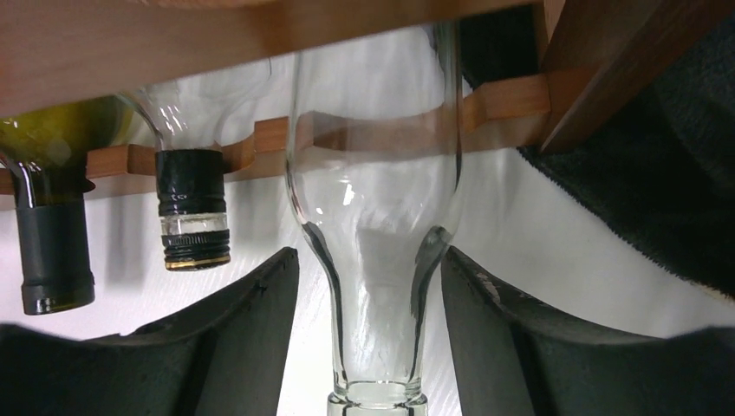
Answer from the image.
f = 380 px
> If the image is split into two equal columns numbered 0 and 1 from the right, which holds the wine bottle at (49, 136), column 0 or column 1?
Column 1
> Measuring the wine bottle at (49, 136)'s sideways offset from the gripper along the camera's right-to-left axis, is it positive or negative?
Positive
